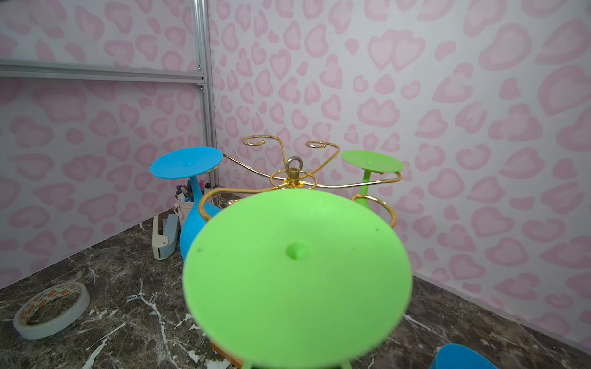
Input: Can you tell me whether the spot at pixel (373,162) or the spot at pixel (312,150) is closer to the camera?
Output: The spot at pixel (373,162).
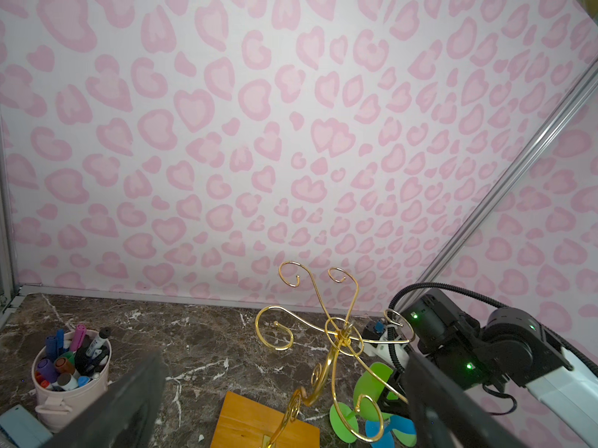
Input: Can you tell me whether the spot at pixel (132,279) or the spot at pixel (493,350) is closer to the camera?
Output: The spot at pixel (493,350).
